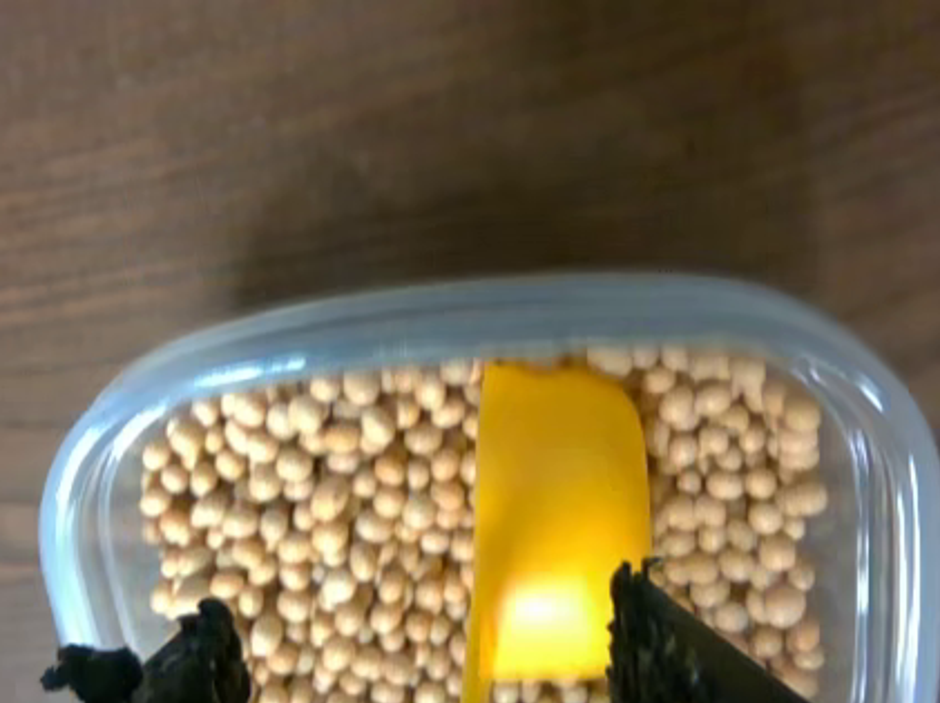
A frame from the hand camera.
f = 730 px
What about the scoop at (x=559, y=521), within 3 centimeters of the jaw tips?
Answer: Nope
